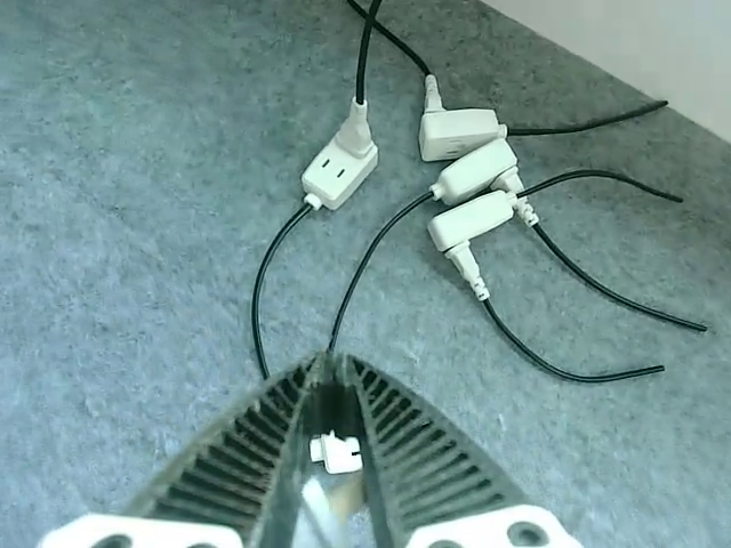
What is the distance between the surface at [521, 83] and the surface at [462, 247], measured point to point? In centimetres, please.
14.6
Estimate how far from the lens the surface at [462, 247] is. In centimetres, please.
31.2
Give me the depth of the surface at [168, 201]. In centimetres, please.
33.8
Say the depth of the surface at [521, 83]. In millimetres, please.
374
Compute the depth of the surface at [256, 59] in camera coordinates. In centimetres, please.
37.2
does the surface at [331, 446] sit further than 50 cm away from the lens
no
